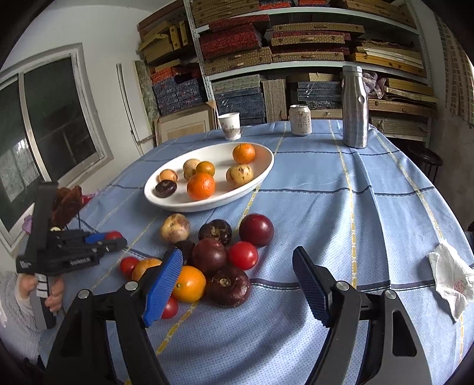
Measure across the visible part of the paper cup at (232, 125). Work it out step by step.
Real span: about 6.0 cm
Opposite edges: (221, 127), (240, 125)
Span in the image = sqrt((240 - 221)^2 + (127 - 125)^2) = 19 px
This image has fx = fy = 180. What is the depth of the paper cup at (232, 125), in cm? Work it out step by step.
Distance from the camera = focal length * real span / span in the image = 180 * 6.0 / 19 = 56.8 cm
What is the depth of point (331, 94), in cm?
102.5
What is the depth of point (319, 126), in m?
0.51
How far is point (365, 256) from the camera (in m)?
0.15
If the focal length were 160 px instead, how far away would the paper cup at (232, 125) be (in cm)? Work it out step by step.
Distance from the camera = focal length * real span / span in the image = 160 * 6.0 / 19 = 50.5 cm
